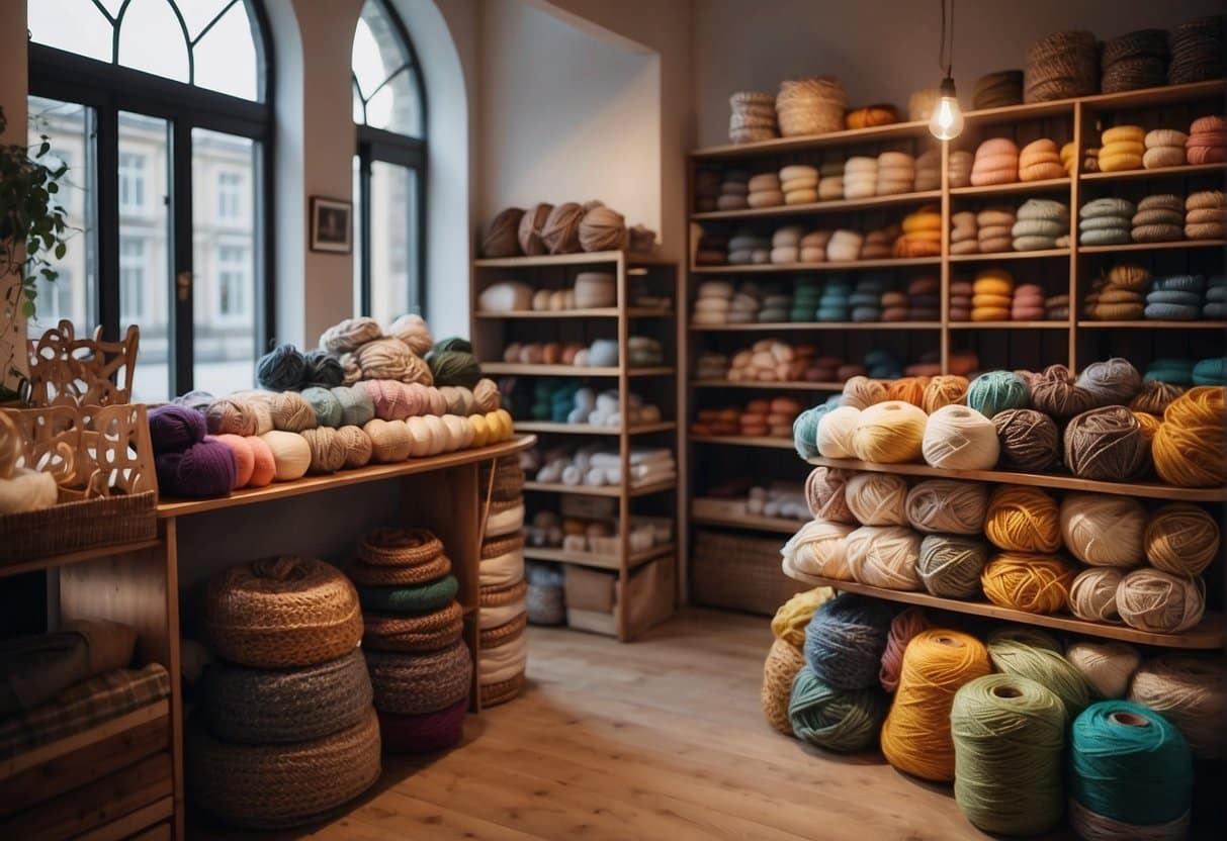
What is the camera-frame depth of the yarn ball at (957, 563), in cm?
309.8
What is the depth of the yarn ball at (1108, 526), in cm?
289.5
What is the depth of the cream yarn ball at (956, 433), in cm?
302.7
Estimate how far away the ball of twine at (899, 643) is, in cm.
320.3
